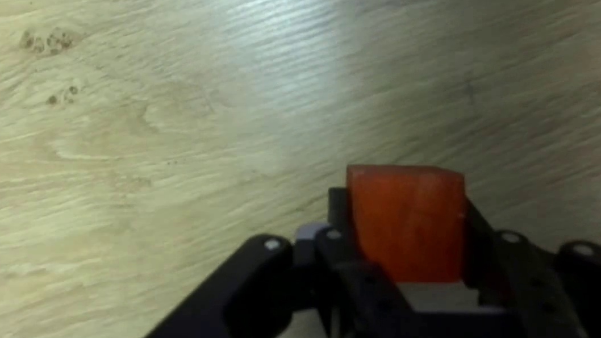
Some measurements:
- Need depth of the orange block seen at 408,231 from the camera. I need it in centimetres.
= 14.3
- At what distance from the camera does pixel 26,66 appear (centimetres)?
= 20.7
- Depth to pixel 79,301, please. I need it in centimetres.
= 21.6
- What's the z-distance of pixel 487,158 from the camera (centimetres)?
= 19.4
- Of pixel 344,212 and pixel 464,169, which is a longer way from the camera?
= pixel 464,169
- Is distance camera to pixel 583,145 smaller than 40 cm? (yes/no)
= yes
